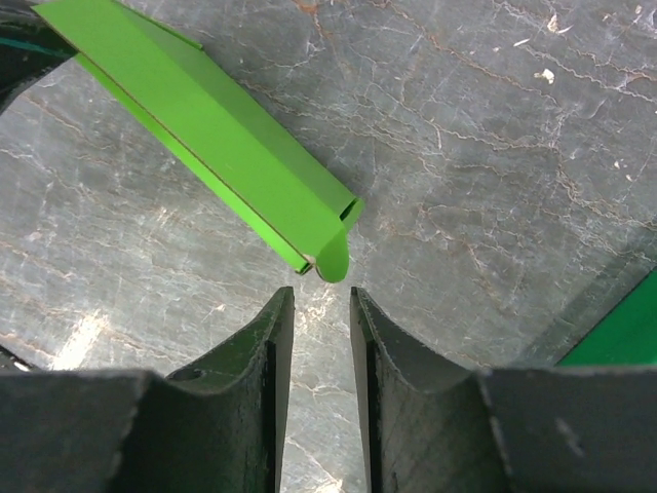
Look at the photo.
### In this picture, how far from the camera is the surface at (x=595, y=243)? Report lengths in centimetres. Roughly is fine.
24 cm

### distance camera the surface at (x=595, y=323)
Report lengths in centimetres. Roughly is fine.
25 cm

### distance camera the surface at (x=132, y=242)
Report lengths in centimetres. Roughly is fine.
25 cm

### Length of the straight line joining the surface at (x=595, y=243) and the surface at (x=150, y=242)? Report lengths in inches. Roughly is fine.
11 in

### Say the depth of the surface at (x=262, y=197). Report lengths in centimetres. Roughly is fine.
13 cm

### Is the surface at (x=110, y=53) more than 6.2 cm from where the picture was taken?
Yes

